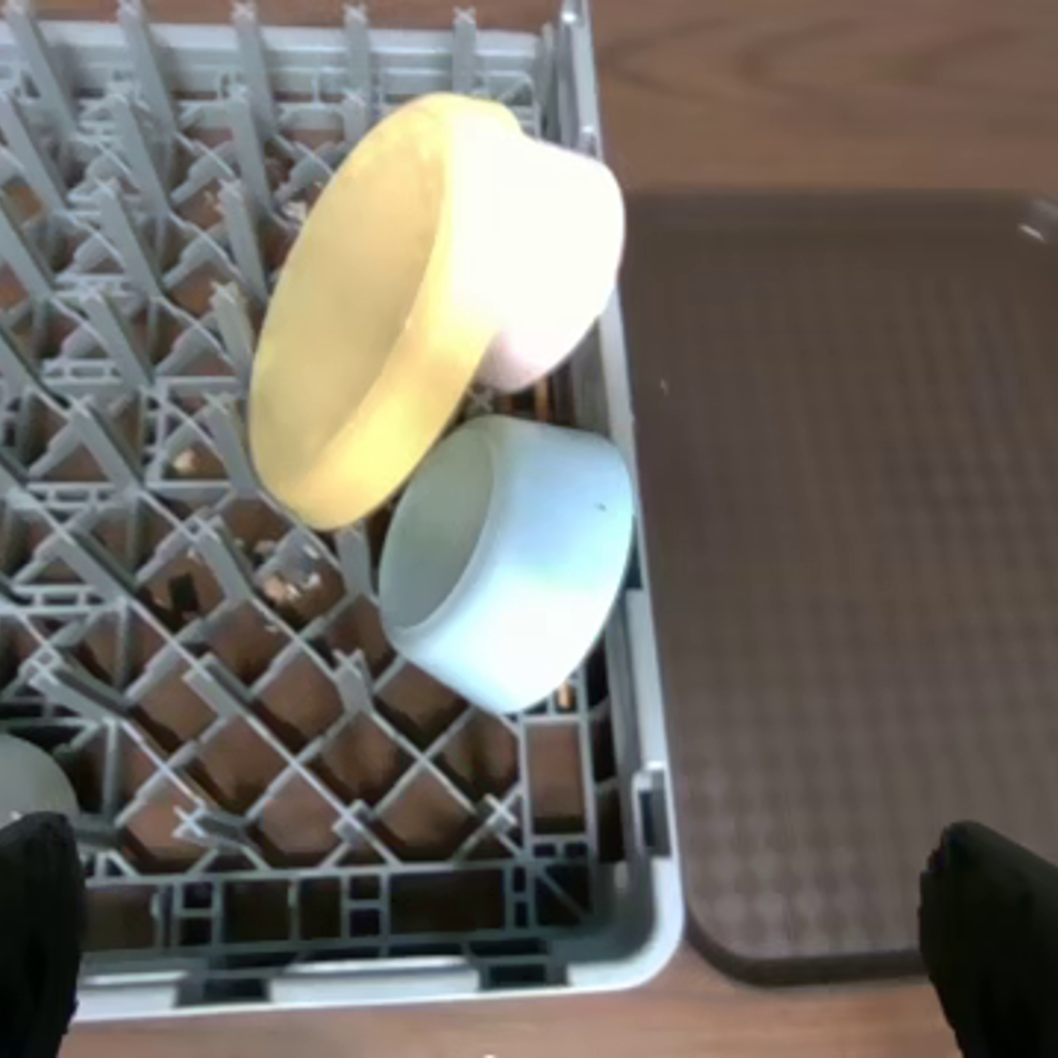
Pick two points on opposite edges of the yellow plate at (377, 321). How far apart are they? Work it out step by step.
Actual span: about 16.4 cm
Opposite edges: (288, 503), (487, 104)
Span in pixels = sqrt((487 - 288)^2 + (503 - 104)^2) = 446 px
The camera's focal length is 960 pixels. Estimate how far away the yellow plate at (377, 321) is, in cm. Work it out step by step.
Depth = focal length * actual span / span in pixels = 960 * 16.4 / 446 = 35.3 cm
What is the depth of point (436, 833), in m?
0.409
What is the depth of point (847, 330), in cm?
51.9
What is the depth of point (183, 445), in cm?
45.6
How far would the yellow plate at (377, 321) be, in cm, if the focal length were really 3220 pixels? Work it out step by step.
Depth = focal length * actual span / span in pixels = 3220 * 16.4 / 446 = 118.4 cm
